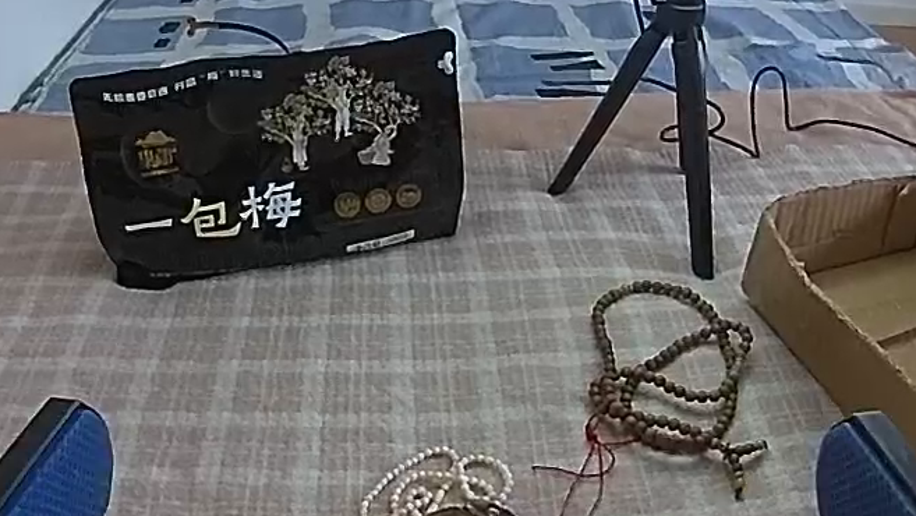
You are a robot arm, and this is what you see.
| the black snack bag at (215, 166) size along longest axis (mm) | 234 |
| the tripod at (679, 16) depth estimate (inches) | 20.8 |
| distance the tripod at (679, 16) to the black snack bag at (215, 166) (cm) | 30.4 |
